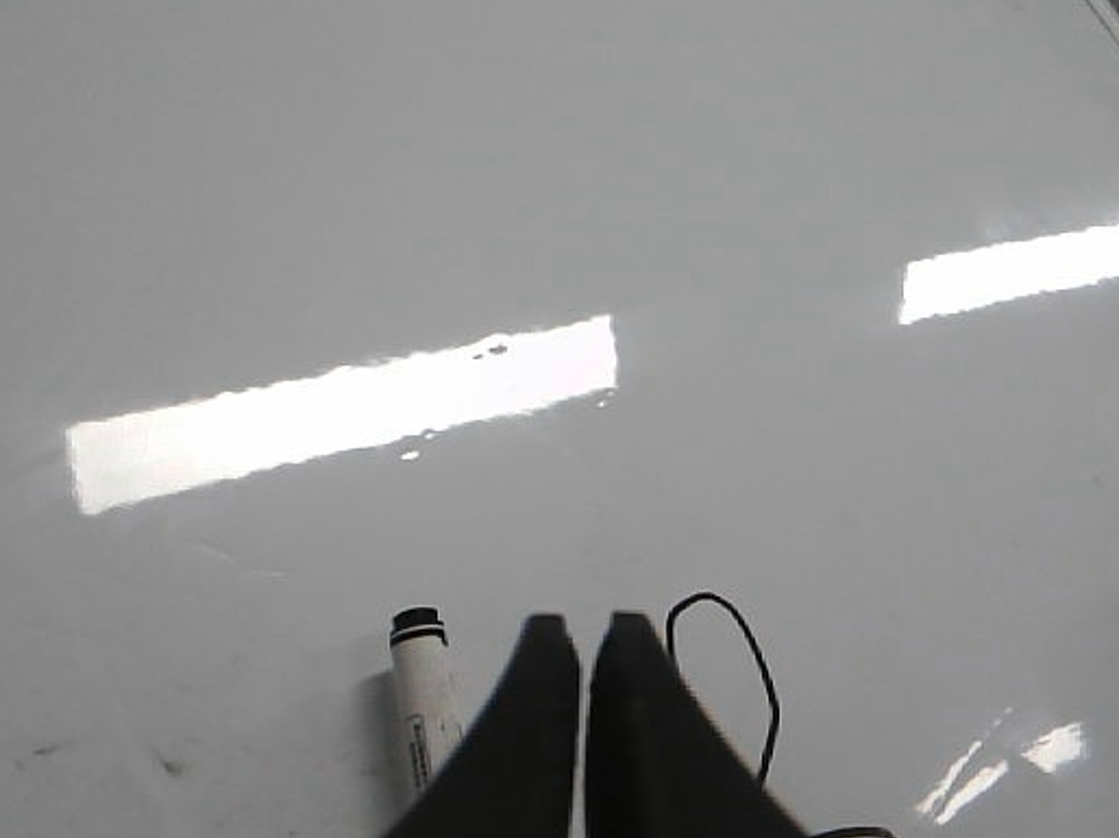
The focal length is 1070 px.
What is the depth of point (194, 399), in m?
0.33
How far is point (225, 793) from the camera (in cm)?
28.1
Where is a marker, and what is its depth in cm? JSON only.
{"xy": [427, 710], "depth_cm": 29.1}
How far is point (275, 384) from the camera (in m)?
0.34
